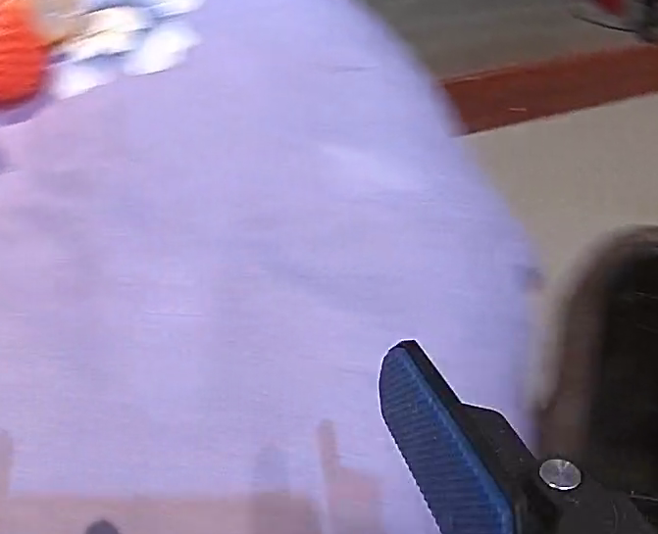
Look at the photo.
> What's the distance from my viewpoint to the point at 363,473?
165 mm
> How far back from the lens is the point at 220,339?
189 mm
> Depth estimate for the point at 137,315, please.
194 mm
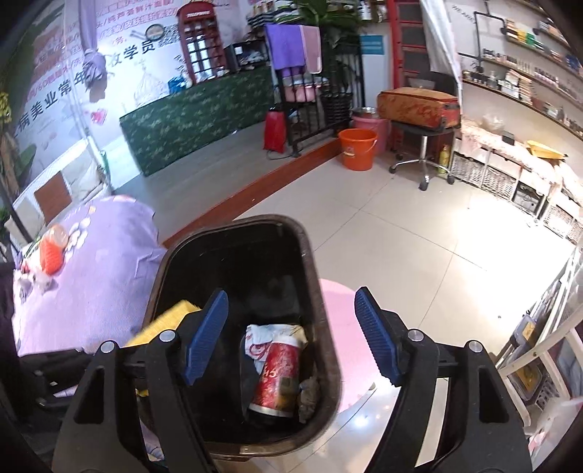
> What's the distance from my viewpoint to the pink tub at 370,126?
1486 mm
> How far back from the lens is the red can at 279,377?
328 mm
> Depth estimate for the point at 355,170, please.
1514 mm
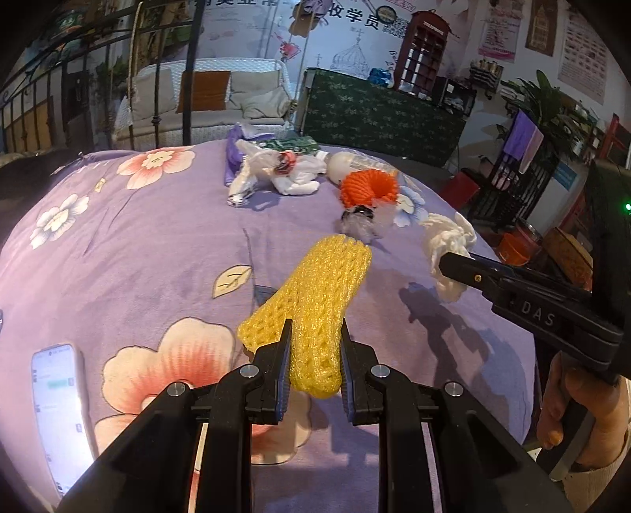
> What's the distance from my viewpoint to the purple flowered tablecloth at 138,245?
211 mm
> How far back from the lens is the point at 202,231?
250 mm
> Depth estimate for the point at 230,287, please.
206 mm
